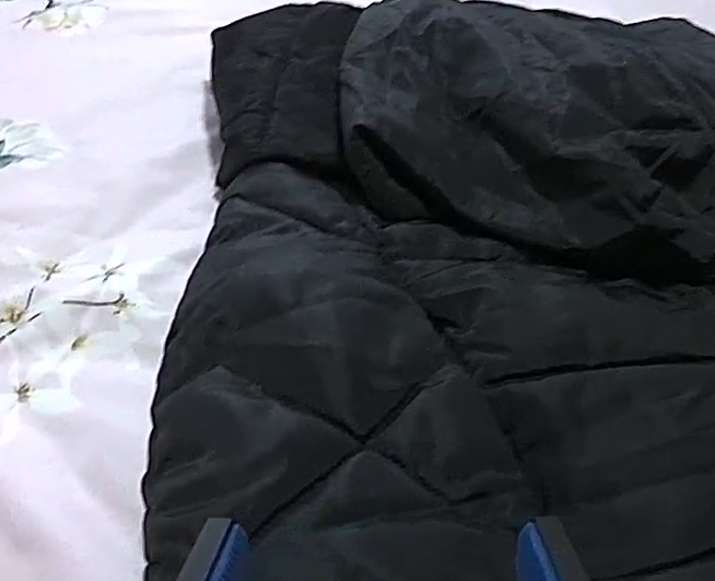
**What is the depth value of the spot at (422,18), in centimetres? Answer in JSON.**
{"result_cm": 38.4}

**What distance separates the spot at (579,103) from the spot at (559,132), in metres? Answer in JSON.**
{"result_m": 0.030}

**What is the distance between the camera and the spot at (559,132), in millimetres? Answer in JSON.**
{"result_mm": 316}

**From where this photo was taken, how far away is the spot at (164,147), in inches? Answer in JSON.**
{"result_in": 15.2}

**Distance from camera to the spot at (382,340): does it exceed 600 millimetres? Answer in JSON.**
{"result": false}

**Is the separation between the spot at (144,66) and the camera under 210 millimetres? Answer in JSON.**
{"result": false}

